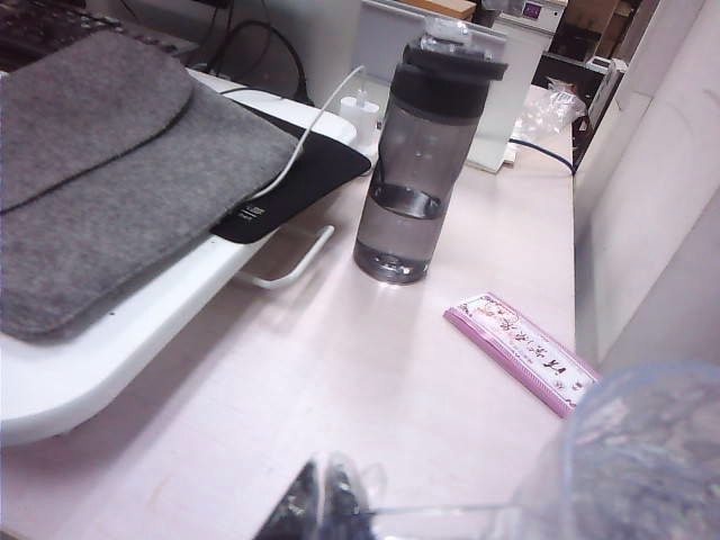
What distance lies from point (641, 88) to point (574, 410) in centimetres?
47.0

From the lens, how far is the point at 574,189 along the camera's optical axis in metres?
0.736

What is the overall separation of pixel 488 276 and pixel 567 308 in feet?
0.249

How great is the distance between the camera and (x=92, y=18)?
0.571 m

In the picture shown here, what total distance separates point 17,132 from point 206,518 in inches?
11.55

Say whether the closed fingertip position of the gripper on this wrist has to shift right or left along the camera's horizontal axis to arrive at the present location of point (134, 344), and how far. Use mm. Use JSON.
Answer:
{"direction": "left", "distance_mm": 108}

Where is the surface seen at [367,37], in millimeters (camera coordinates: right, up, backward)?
(-3, 298, -653)

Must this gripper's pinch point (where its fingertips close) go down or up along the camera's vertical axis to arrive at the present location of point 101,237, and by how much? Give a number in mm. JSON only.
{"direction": "up", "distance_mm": 57}

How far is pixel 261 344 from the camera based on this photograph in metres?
0.354

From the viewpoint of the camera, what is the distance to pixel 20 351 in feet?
0.784

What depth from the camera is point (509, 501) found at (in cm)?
29.4

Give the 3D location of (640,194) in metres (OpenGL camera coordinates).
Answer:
(0.276, 0.079, -0.523)

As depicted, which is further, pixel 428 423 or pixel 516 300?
pixel 516 300

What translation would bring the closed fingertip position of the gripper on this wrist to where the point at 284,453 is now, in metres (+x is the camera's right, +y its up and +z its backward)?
(-0.039, -0.065, -0.195)

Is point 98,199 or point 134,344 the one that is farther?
point 98,199

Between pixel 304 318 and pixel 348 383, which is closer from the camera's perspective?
pixel 348 383

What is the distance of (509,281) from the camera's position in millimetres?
487

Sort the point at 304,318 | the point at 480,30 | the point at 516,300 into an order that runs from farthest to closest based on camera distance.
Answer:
1. the point at 480,30
2. the point at 516,300
3. the point at 304,318

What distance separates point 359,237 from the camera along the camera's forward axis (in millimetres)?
447

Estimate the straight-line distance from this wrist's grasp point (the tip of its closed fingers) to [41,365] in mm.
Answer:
200

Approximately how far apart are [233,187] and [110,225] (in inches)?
3.57

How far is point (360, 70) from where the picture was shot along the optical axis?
0.675 meters

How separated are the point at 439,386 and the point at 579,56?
13.997ft

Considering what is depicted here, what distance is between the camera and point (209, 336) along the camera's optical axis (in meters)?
0.350

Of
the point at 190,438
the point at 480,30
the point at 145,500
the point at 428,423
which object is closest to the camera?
the point at 145,500

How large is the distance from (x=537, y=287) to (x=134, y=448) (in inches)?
14.42

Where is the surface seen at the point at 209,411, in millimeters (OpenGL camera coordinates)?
(-94, -82, -303)
